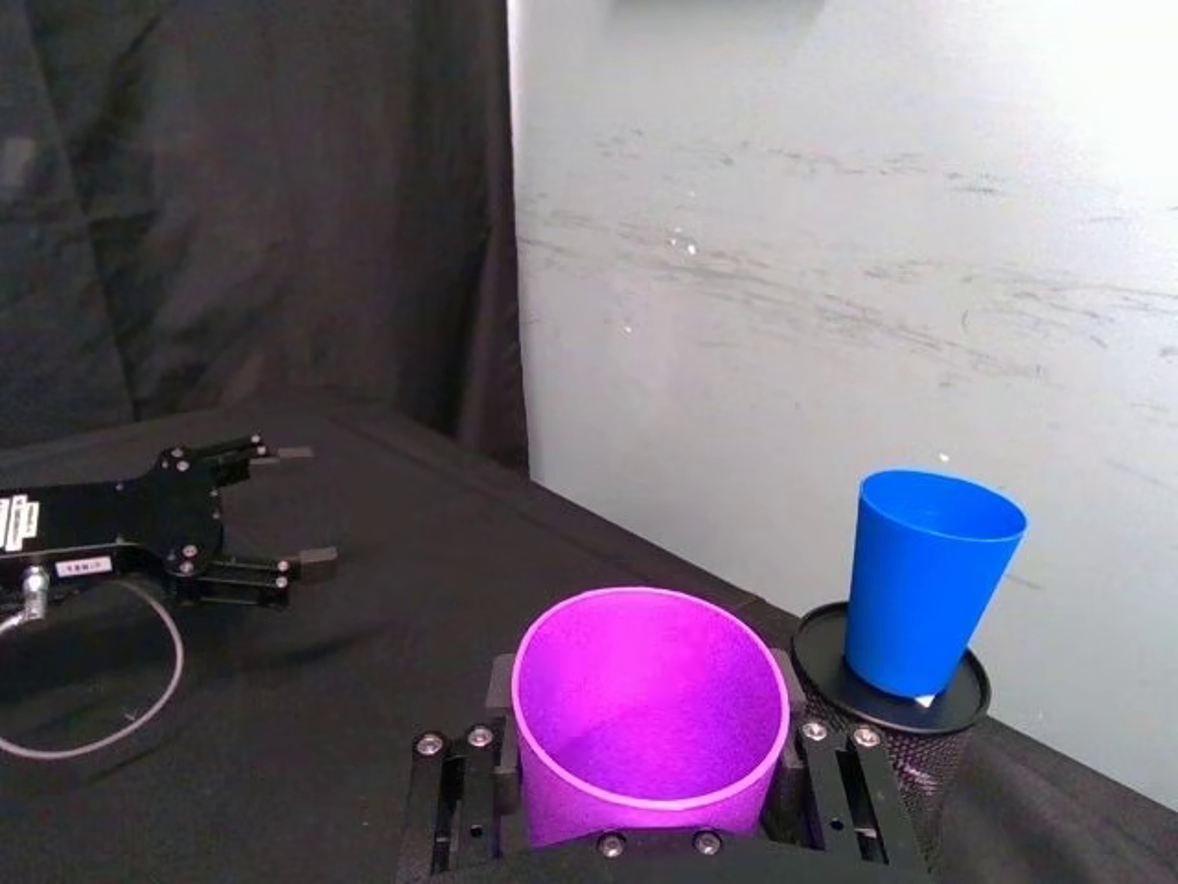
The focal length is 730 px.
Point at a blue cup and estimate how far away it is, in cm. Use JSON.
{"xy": [939, 538], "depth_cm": 26.5}
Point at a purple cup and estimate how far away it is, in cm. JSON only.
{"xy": [648, 698], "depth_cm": 16.7}
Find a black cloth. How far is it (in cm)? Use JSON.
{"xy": [271, 772], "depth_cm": 36.2}
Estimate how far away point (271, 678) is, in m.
0.421
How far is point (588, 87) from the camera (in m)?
0.863
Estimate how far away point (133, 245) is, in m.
0.693
